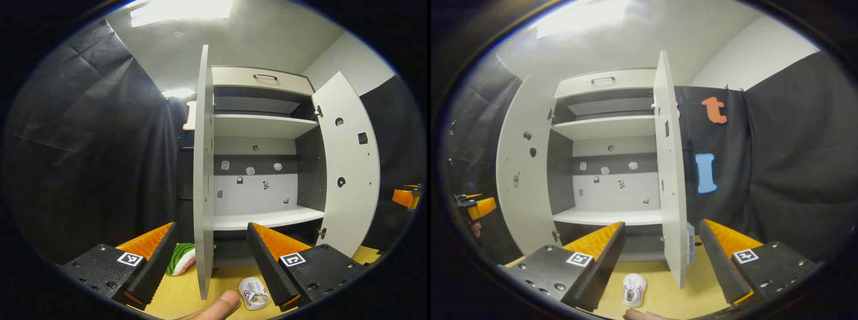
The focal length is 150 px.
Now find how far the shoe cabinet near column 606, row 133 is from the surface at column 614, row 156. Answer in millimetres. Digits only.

158

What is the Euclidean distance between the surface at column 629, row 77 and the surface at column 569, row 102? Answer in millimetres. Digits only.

331

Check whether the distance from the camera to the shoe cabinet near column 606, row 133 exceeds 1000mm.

no

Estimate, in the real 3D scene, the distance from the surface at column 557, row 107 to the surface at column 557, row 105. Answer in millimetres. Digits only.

14

